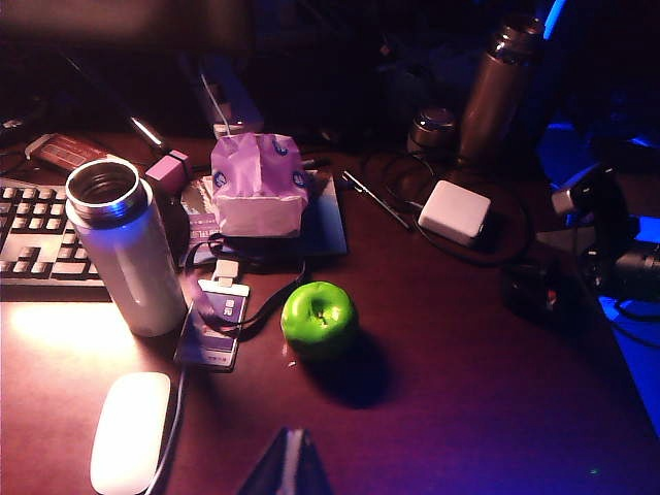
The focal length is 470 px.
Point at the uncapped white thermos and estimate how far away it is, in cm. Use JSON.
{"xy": [125, 249], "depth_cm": 39.7}
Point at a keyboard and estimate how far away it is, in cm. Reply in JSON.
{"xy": [36, 242], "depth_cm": 54.6}
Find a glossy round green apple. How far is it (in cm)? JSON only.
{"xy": [321, 317], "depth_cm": 47.2}
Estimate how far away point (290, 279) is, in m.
0.574
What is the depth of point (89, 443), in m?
0.439
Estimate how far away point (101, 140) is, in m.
0.708
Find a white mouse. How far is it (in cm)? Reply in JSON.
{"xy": [129, 431], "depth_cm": 43.6}
